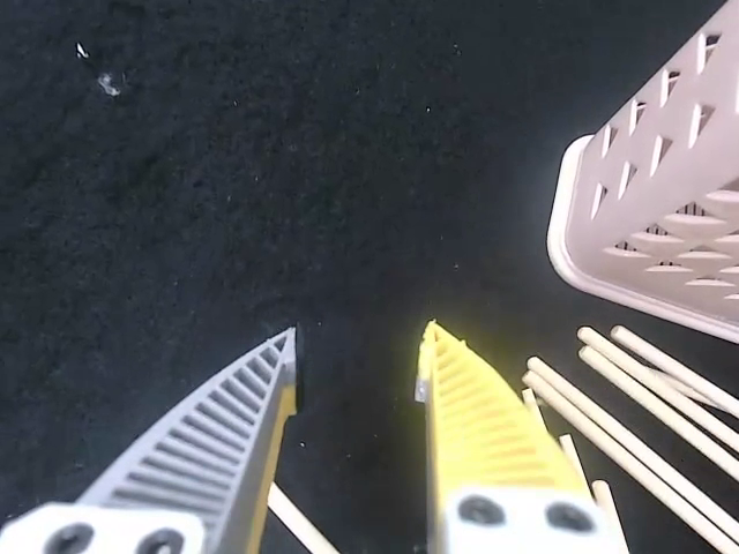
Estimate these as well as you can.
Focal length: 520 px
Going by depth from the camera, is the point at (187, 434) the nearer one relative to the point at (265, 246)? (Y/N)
Y
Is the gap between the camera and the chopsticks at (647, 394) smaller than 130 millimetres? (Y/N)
N
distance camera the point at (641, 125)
It's roughly 174 millimetres from the lens.
